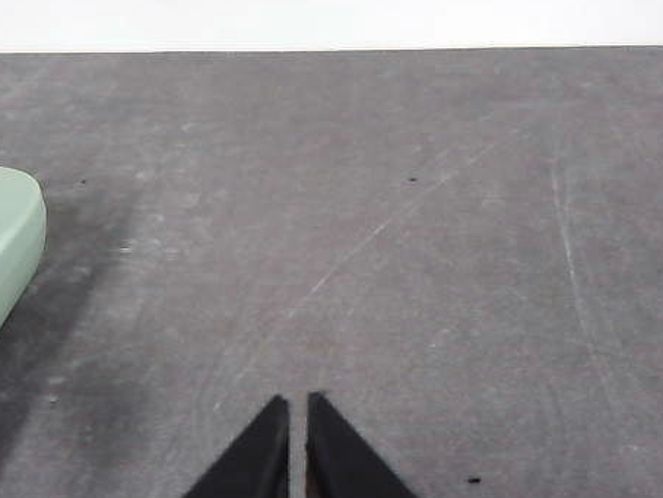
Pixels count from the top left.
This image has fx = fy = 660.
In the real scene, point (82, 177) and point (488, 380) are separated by 30.8 cm, point to point.
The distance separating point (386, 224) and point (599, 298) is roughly 12.5 cm.
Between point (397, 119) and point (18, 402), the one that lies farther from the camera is point (397, 119).
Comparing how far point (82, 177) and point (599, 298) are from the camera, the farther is point (82, 177).
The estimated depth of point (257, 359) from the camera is 30.3 cm.
